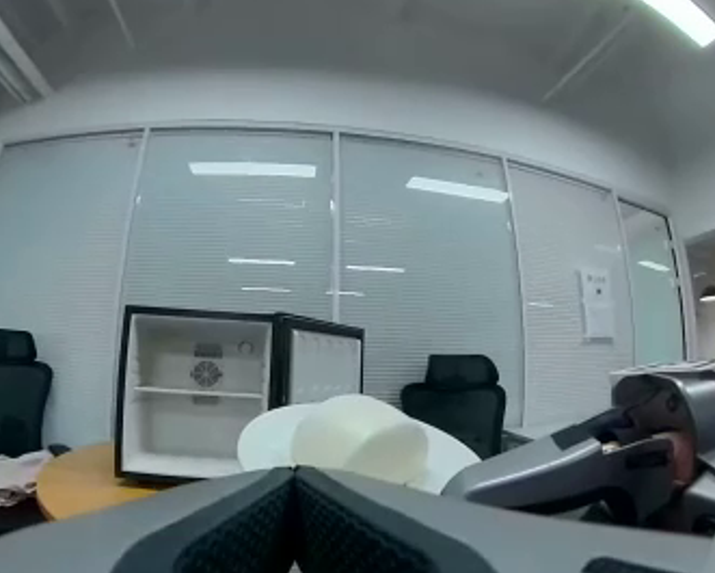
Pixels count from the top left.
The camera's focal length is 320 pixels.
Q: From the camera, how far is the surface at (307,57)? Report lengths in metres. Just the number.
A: 1.82
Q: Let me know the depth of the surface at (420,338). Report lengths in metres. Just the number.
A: 1.58
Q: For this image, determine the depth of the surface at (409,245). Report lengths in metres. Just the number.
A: 1.68
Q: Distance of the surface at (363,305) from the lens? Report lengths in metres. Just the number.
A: 1.55
